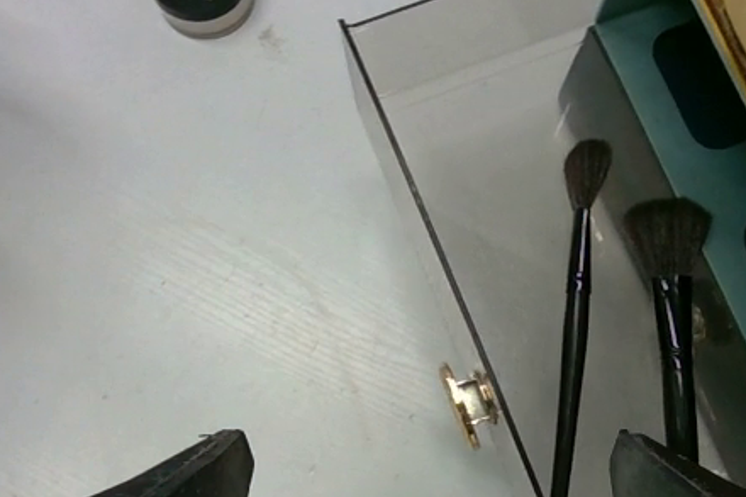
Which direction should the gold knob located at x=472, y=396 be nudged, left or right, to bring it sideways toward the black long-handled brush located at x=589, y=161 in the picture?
Right
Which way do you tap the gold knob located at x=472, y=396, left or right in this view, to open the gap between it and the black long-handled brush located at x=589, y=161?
Left
